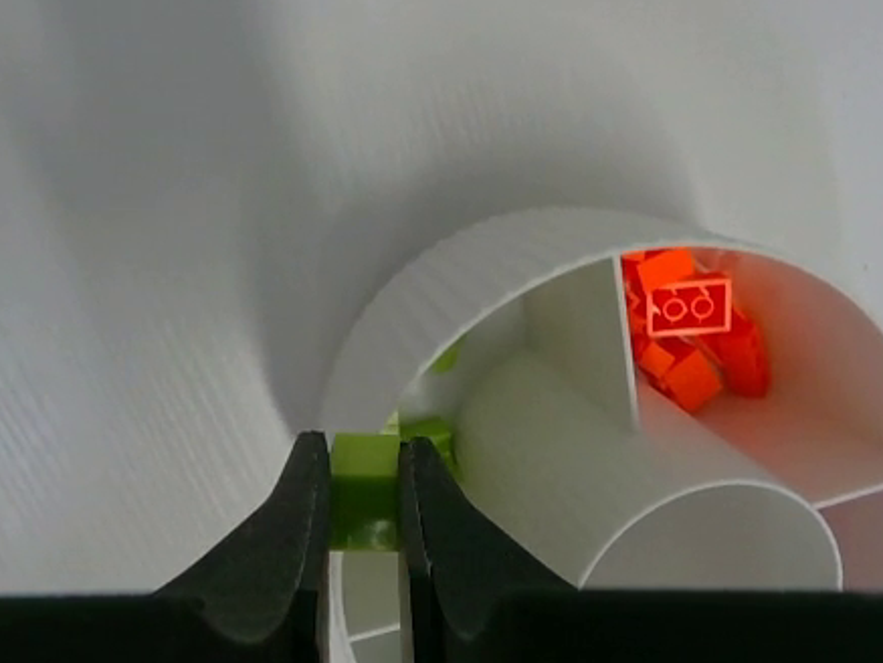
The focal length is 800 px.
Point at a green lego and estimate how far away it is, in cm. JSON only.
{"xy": [364, 459], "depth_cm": 13.5}
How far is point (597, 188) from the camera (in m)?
0.26
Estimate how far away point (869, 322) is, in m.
0.18
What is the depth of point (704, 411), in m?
0.25
